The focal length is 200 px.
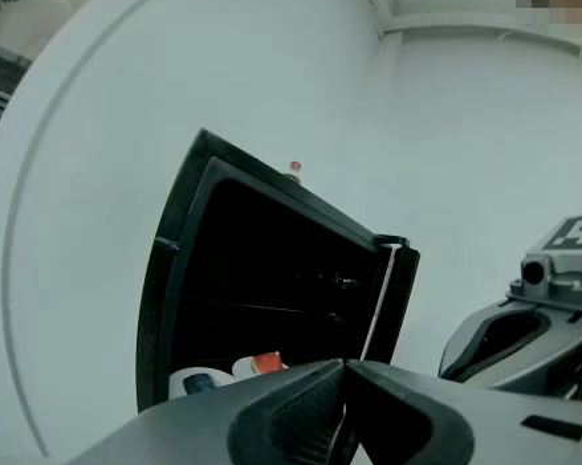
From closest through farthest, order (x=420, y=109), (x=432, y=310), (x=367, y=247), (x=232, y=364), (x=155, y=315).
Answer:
(x=155, y=315), (x=367, y=247), (x=232, y=364), (x=432, y=310), (x=420, y=109)

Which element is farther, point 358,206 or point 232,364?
point 358,206

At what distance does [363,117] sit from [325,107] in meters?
0.293

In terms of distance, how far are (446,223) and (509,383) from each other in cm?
75.8

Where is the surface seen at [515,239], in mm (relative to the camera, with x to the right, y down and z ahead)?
(768, -13, 433)

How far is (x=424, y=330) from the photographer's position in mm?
537

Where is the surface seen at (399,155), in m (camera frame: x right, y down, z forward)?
(0.483, -0.376, 0.827)

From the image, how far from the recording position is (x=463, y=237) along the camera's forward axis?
557 millimetres

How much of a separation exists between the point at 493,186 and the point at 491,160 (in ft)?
0.413

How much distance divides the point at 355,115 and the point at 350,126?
0.288 feet

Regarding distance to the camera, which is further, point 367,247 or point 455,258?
point 455,258

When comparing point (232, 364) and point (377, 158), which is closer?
point (232, 364)

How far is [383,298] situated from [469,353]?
288mm

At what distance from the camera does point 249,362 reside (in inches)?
16.95

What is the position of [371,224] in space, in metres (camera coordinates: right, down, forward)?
(0.337, -0.040, 0.801)

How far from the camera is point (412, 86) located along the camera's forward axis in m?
0.913

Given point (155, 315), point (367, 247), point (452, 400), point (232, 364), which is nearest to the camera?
point (452, 400)

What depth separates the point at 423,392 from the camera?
0.152 feet

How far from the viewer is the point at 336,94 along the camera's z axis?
0.885 metres

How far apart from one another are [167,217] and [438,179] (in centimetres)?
89.1

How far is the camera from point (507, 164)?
1.682 feet

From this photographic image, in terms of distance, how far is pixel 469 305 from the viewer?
47.1cm

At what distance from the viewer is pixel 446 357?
0.081m
